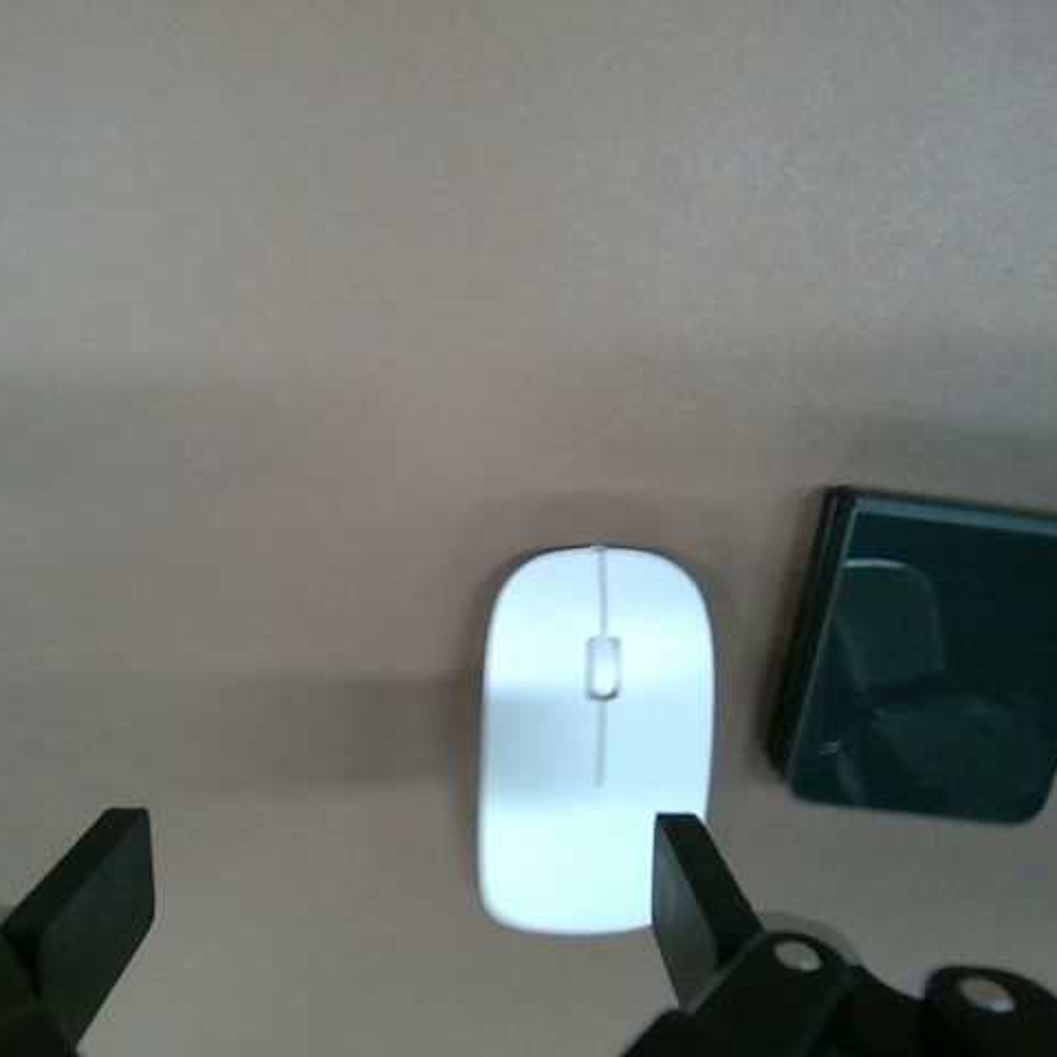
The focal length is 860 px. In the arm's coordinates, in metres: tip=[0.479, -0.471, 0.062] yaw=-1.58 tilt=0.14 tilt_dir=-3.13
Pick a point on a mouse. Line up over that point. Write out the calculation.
Mouse: pixel (593, 738)
Spot straight below the gripper: (416, 710)
Error right in the image ≈ 0.044 m
Error up in the image ≈ 0.002 m
Image right, in the arm's axes = (cos(yaw), sin(yaw)) = (cos(-1.58), sin(-1.58)) = (-0.009, -1.000)
Image up, in the arm's axes = (-sin(yaw), cos(yaw)) = (1.000, -0.009)
Move = error right × image right + error up × image up = 0.044 × (-0.009, -1.000) + 0.002 × (1.000, -0.009) = (0.002, -0.044) m
Goal = tip + move = (0.479, -0.471) + (0.002, -0.044) = (0.481, -0.515) m
Distance to move = √(0.002² + (-0.044)²) = 0.044 m
Lined up to begin with (within 0.02 m)? 0.044 ≥ 0.02, so no
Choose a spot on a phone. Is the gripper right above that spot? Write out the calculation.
Phone: pixel (950, 655)
Spot straight below the gripper: (416, 710)
Error right in the image ≈ 0.136 m
Error up in the image ≈ 0.017 m
Image right, in the arm's axes = (cos(yaw), sin(yaw)) = (cos(-1.58), sin(-1.58)) = (-0.009, -1.000)
Image up, in the arm's axes = (-sin(yaw), cos(yaw)) = (1.000, -0.009)
Move = error right × image right + error up × image up = 0.136 × (-0.009, -1.000) + 0.017 × (1.000, -0.009) = (0.016, -0.136) m
Goal = tip + move = (0.479, -0.471) + (0.016, -0.136) = (0.495, -0.607) m
Distance to move = √(0.016² + (-0.136)²) = 0.137 m
Lined up (within 0.02 m)? 0.137 ≥ 0.02, so no
